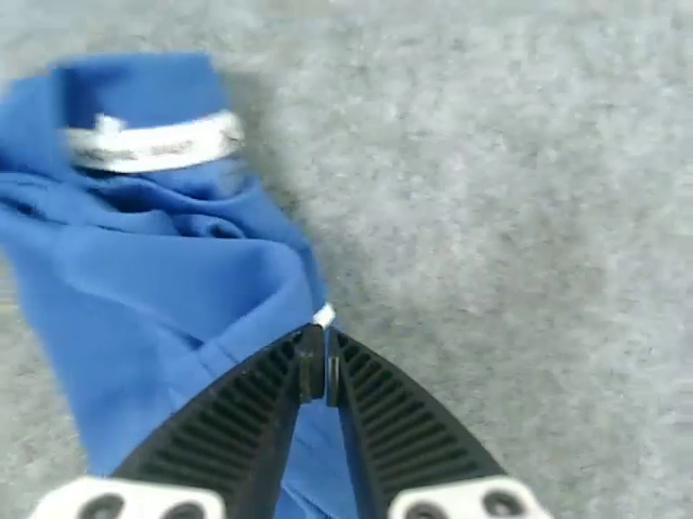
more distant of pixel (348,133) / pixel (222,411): Pixel (348,133)
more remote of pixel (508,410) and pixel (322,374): Pixel (508,410)
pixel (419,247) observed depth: 6.9 inches
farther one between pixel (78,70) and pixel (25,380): Pixel (25,380)
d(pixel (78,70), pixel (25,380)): 3.9 inches
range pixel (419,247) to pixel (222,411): 3.9 inches
